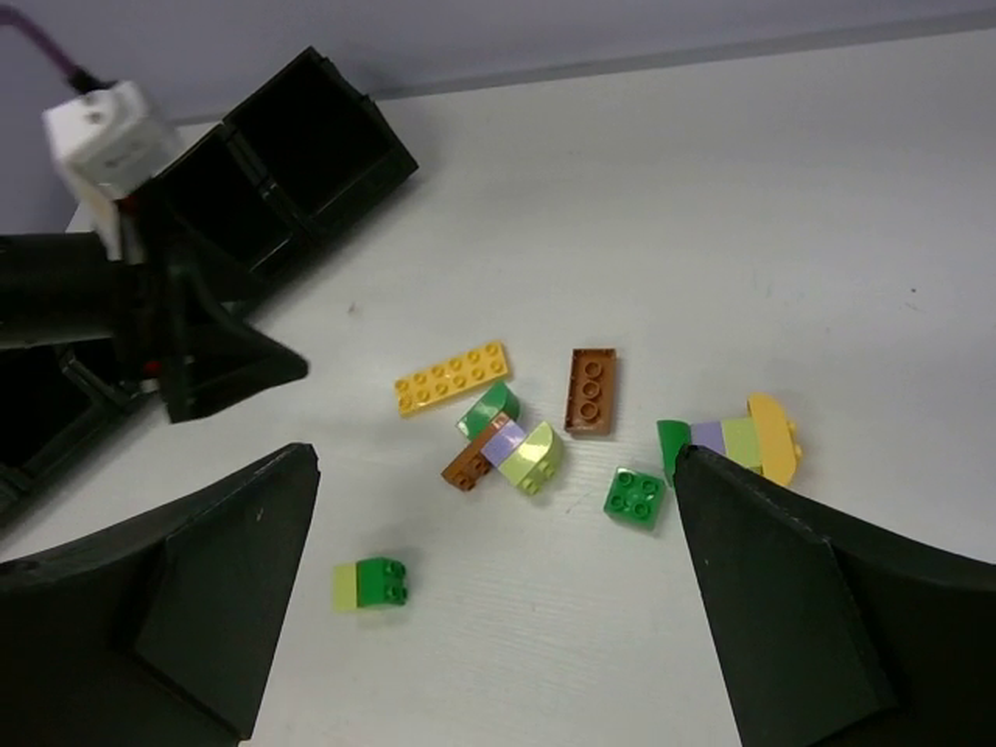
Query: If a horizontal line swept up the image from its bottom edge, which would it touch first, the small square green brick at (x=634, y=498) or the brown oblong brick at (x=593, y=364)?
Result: The small square green brick.
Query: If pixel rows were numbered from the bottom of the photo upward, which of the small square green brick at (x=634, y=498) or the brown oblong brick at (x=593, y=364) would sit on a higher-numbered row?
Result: The brown oblong brick.
